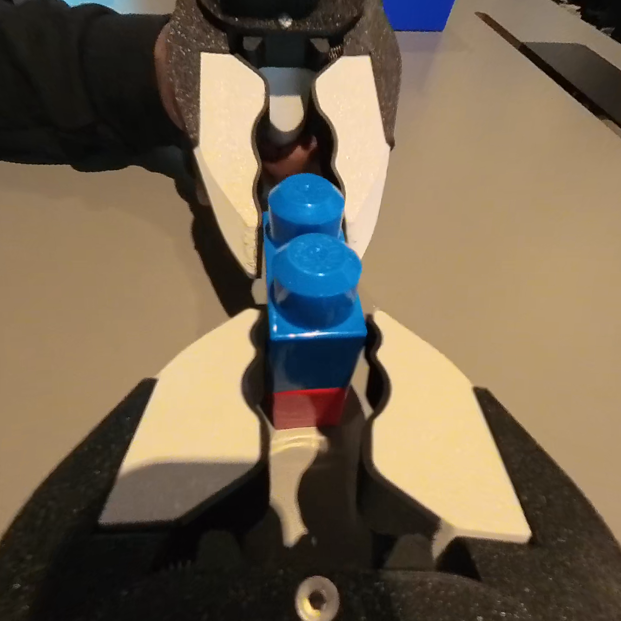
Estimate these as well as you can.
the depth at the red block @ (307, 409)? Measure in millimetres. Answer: 157 mm
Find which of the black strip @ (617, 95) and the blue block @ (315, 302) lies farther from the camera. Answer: the black strip
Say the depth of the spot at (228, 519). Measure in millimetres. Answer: 68 mm
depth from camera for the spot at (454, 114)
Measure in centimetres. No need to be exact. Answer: 39 cm
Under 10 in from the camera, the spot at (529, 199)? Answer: nope
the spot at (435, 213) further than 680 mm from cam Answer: nope
